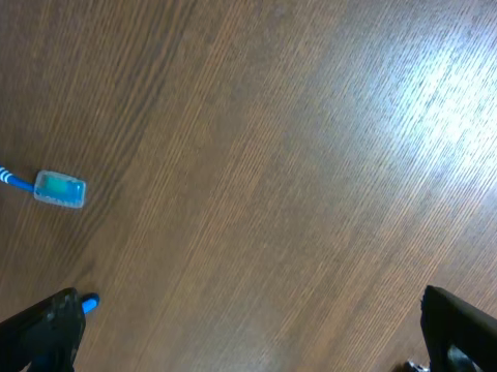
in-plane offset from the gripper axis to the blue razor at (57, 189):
Left by 152 mm, down by 44 mm.
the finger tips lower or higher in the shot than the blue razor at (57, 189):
Lower.
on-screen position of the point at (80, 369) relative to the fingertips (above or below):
Below.
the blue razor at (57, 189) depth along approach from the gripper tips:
171 mm.
